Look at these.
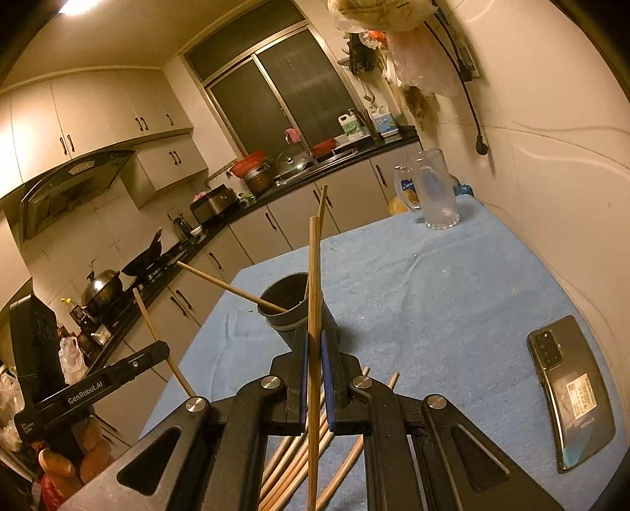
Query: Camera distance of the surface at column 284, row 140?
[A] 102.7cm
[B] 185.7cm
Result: [B]
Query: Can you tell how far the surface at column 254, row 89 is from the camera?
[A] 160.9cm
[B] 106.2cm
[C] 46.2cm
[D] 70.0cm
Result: [A]
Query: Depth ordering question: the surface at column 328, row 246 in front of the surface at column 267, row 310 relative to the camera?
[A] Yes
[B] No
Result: [B]
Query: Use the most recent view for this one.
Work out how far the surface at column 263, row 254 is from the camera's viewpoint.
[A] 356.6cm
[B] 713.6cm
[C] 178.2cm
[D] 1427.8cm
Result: [C]
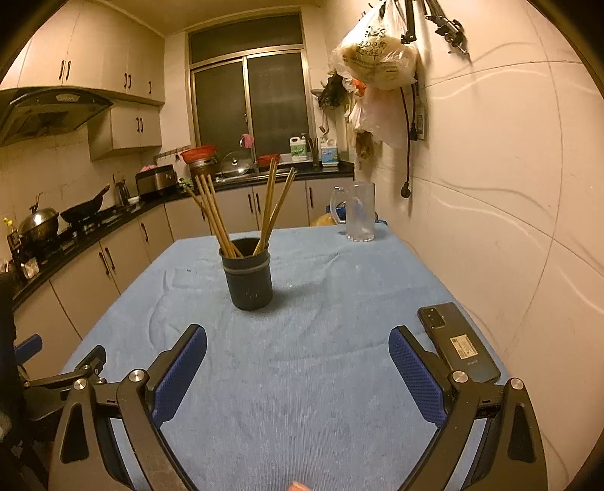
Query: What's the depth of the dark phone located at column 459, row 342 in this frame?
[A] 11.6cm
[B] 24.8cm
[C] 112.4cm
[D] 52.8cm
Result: [B]
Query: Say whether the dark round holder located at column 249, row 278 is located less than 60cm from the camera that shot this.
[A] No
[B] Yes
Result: [B]
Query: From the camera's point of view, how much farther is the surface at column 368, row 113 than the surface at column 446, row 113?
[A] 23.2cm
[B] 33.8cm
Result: [A]
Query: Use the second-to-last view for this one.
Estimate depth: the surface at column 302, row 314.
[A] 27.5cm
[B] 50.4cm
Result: [A]
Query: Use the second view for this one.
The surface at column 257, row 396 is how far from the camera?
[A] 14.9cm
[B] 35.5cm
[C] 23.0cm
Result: [C]
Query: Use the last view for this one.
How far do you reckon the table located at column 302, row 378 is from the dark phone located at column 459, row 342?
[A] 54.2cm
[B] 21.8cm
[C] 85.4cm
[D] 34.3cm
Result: [B]
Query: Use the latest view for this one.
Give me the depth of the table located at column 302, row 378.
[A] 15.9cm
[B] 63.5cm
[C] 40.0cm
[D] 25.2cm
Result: [D]
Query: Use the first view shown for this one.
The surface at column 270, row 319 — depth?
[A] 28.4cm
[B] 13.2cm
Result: [A]
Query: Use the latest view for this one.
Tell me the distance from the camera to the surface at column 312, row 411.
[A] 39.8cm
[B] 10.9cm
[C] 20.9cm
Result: [C]
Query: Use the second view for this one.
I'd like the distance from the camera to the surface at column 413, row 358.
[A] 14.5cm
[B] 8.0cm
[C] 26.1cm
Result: [B]
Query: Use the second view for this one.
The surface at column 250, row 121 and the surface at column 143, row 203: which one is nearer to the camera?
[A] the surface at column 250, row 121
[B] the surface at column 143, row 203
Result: [B]
